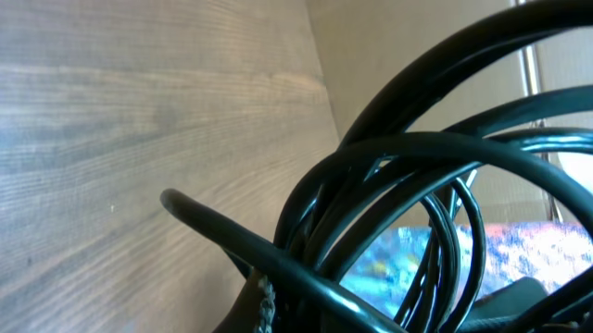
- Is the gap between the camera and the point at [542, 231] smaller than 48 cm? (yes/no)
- no
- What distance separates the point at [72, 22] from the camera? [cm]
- about 29.6 cm
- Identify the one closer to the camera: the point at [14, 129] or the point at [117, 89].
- the point at [14, 129]
